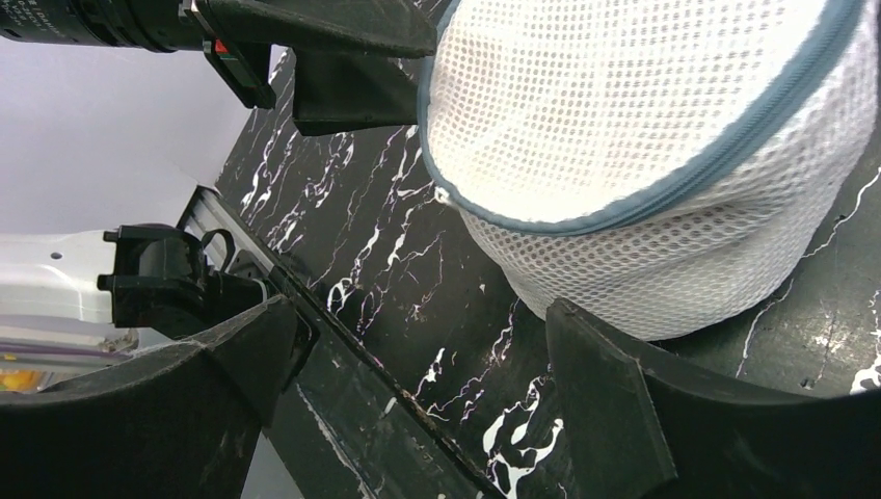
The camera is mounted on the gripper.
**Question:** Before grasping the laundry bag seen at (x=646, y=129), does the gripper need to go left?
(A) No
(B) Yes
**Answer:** (A)

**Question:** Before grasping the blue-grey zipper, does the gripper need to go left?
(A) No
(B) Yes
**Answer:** (A)

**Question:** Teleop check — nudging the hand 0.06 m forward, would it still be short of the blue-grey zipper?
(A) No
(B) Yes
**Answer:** (A)

